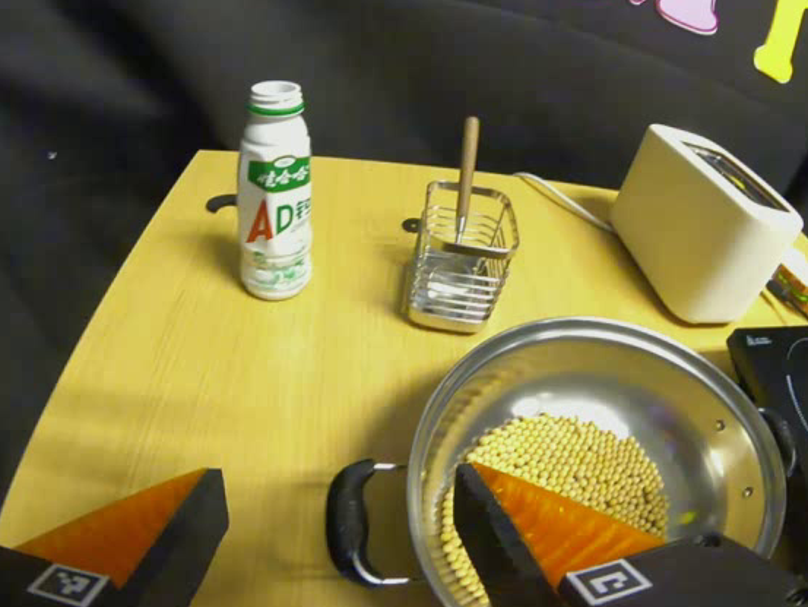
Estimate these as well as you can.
Estimate the white bottle near (275, 142)'s real width, not how big it looks in the image. Give it in m. Round it.
That'd be about 0.05 meters.

